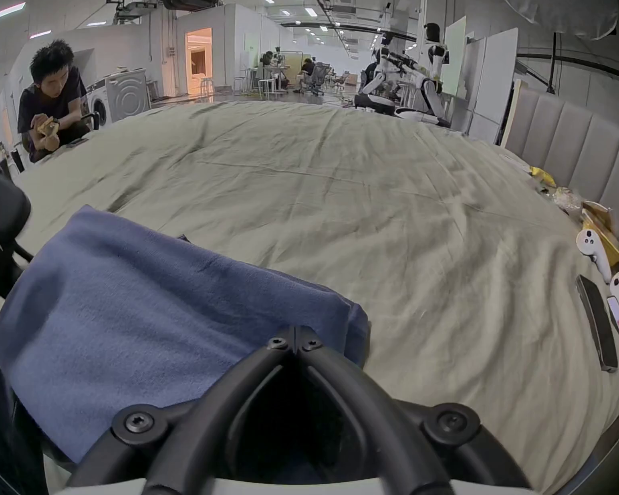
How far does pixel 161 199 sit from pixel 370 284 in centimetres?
25.0

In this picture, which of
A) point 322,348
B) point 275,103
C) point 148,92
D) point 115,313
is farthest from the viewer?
point 148,92

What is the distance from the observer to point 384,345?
0.452 feet

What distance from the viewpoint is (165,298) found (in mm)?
130

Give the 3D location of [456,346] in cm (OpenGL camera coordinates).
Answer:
(10.9, -7.4, -13.7)

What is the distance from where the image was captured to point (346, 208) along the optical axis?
0.25 metres

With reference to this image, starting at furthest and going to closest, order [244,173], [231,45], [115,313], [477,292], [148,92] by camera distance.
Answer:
[231,45] → [148,92] → [244,173] → [477,292] → [115,313]

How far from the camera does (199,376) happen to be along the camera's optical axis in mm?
105

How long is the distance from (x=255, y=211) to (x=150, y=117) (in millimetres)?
889

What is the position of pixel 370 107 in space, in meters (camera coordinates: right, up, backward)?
(1.046, 2.300, -3.225)

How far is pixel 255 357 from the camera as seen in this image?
8.1cm

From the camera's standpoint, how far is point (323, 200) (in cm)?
25.7

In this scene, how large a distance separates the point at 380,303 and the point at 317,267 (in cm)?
5.7

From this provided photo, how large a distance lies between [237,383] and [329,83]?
22.308 feet

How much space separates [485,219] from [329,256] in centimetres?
25.3

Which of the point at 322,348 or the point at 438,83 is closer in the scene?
the point at 322,348

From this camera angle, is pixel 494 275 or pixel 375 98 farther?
pixel 375 98

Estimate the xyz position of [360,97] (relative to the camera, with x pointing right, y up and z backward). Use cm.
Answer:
(90.2, 252.2, -324.9)

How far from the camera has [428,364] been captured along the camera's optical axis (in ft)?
0.42

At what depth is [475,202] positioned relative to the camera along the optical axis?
0.986 ft

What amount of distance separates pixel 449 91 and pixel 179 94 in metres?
7.31

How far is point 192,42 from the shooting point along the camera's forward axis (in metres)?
4.39

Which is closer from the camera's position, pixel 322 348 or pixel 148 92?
pixel 322 348
